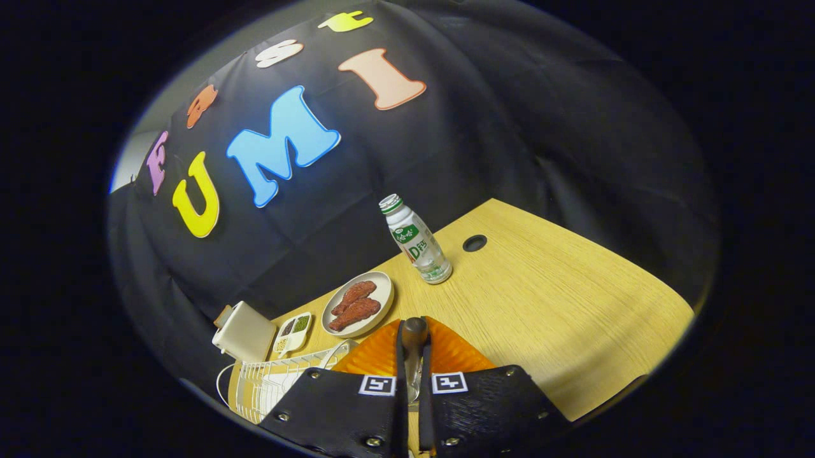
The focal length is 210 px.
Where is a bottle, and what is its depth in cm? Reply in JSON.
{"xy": [417, 240], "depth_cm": 33.2}
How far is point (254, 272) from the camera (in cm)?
58.6
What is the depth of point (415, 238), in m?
0.330
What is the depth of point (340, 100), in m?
0.440
